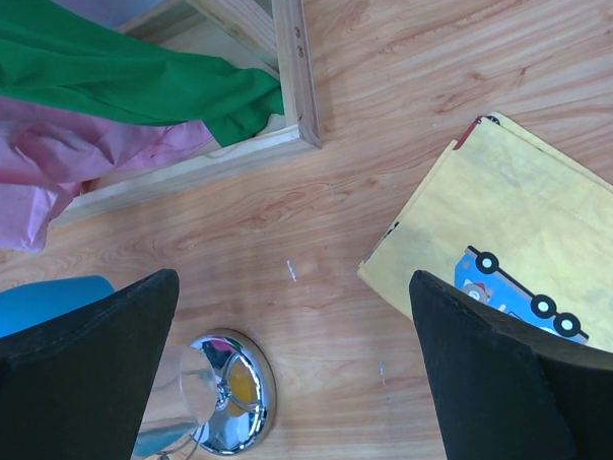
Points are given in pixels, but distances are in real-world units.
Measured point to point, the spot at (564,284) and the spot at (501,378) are 29.6 cm apart.
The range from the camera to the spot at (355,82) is 43.4 cm.
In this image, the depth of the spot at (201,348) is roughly 47.9 cm.
